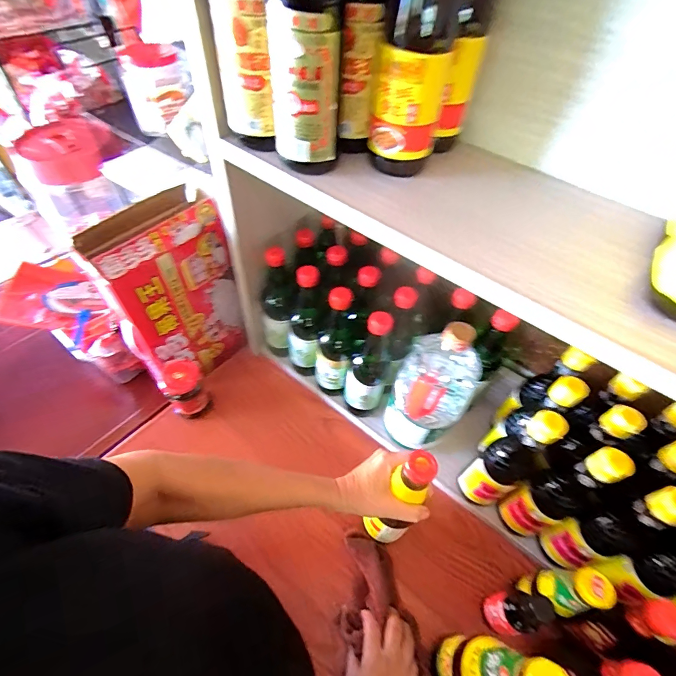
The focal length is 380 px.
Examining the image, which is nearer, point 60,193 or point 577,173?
point 577,173

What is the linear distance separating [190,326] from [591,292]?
622 millimetres

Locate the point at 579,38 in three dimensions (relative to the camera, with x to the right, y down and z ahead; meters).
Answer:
(0.248, -0.308, 0.386)

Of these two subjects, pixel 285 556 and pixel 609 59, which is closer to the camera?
pixel 609 59

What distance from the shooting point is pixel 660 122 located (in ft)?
1.244

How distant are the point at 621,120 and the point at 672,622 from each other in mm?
546

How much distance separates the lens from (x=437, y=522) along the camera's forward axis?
620 mm

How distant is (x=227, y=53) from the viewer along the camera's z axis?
0.394 meters

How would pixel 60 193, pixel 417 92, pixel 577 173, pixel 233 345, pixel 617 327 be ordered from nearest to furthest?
pixel 617 327, pixel 417 92, pixel 577 173, pixel 233 345, pixel 60 193

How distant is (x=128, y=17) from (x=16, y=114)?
2.832 ft

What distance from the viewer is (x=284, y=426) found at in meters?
0.760

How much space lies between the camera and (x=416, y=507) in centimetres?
44.2

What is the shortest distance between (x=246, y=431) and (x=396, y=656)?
444 millimetres

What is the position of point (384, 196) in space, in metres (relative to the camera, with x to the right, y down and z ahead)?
(0.050, -0.152, 0.403)

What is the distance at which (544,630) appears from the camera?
521 mm

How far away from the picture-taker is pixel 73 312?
0.767 metres

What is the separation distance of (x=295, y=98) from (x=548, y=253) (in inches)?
11.43

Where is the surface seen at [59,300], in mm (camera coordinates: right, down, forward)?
(-594, -79, 801)

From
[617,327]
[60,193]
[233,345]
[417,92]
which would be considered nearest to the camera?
[617,327]

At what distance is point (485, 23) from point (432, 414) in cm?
48.2

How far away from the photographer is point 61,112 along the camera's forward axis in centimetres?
112.3

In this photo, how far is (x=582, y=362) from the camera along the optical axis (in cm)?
52.0
